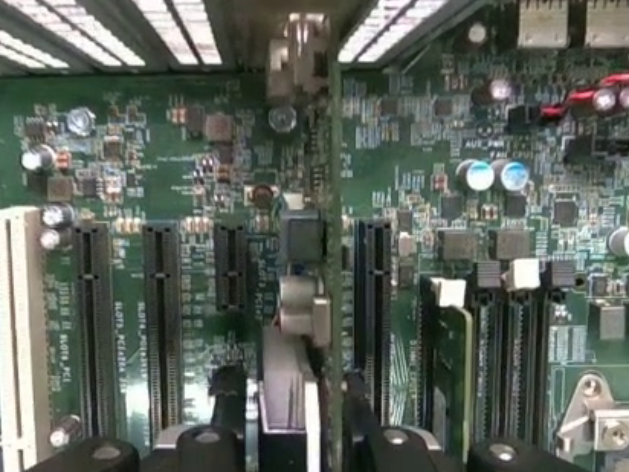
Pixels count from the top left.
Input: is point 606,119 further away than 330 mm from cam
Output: No.
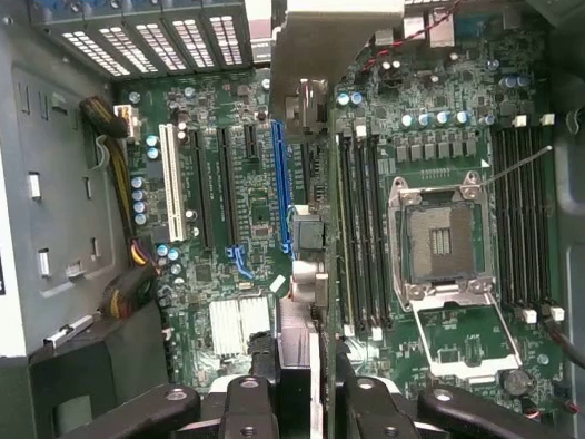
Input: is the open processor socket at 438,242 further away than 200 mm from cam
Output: Yes.
